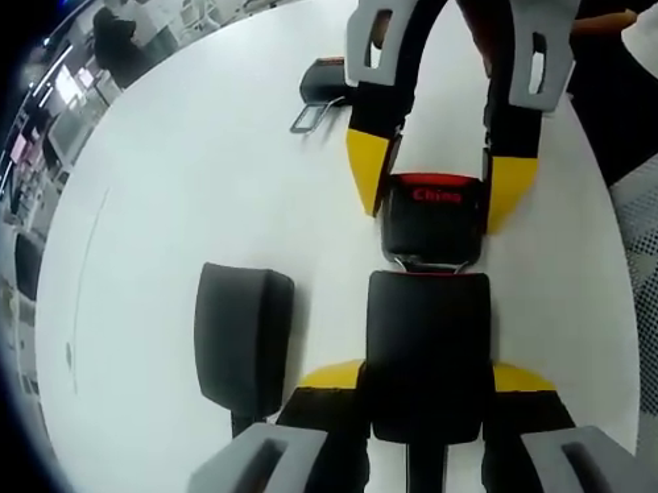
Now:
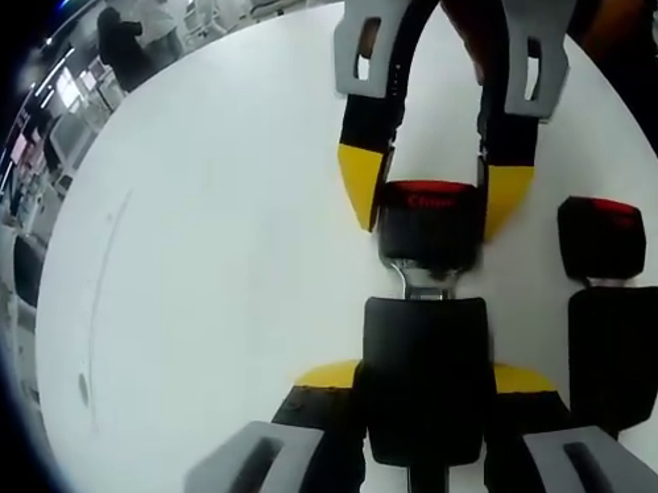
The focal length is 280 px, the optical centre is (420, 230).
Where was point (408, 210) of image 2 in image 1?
moved
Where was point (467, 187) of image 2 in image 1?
moved
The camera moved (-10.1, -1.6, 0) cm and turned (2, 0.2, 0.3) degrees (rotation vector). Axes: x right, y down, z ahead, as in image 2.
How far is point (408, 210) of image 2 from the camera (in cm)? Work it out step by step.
Match in image 1: it moved, so can't triangulate
Depth by eye ≈ 13.4 cm
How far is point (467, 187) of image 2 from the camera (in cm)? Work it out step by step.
Match in image 1: it moved, so can't triangulate
Depth by eye ≈ 13.7 cm
